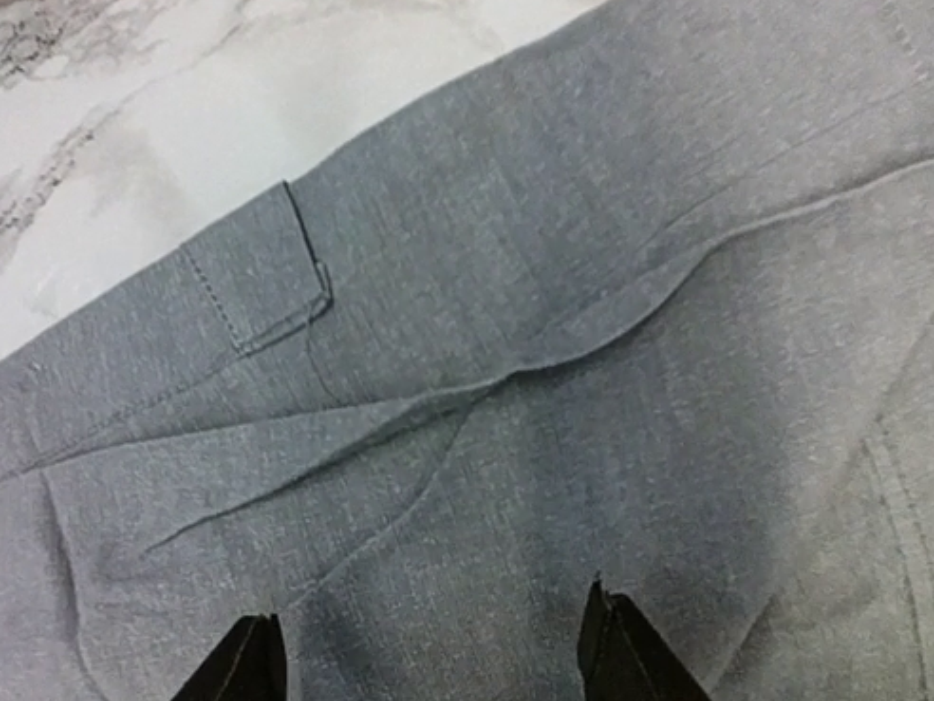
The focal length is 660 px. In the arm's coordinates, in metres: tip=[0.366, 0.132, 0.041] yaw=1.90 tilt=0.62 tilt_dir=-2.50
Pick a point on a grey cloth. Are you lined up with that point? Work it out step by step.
Grey cloth: at (659, 310)
Going straight down, the gripper lands at: (438, 609)
Offset right in the picture ≈ 0.042 m
Offset up in the picture ≈ 0.054 m
Picture right, in the arm's axes = (cos(yaw), sin(yaw)) = (cos(1.90), sin(1.90)) = (-0.323, 0.946)
Picture up, in the arm's axes = (-sin(yaw), cos(yaw)) = (-0.946, -0.323)
Move = offset right · picture right + offset up · picture up = 0.042 · (-0.323, 0.946) + 0.054 · (-0.946, -0.323) = (-0.065, 0.022) m
Goal = tip + move = (0.366, 0.132) + (-0.065, 0.022) = (0.301, 0.154) m
Distance to move = √((-0.065)² + 0.022²) = 0.069 m
Lined up (within 0.02 m)? 0.069 ≥ 0.02, so no
